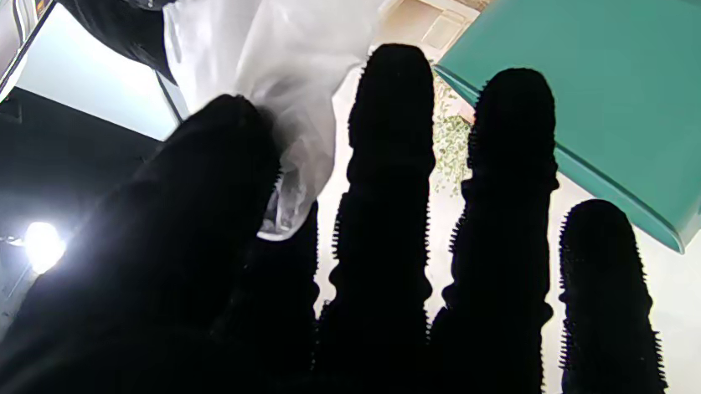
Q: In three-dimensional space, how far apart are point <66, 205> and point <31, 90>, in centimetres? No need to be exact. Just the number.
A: 78
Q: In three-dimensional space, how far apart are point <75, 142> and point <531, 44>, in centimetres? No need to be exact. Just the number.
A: 337
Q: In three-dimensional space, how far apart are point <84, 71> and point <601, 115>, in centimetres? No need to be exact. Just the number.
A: 315
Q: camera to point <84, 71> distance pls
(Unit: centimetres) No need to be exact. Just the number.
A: 277
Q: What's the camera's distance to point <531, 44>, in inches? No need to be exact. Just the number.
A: 14
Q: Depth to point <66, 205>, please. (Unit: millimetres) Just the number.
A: 2828
